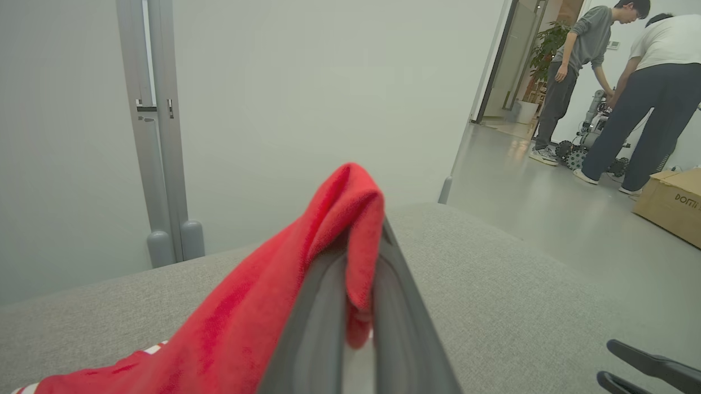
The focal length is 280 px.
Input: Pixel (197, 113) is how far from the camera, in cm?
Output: around 53.4 centimetres
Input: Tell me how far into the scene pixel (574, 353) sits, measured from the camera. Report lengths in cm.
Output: around 30.2 centimetres
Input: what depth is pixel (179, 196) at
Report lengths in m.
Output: around 0.579 metres
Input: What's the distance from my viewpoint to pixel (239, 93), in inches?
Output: around 22.1 inches
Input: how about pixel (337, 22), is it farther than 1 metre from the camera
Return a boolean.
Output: false
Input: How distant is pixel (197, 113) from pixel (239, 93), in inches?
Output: around 3.6 inches
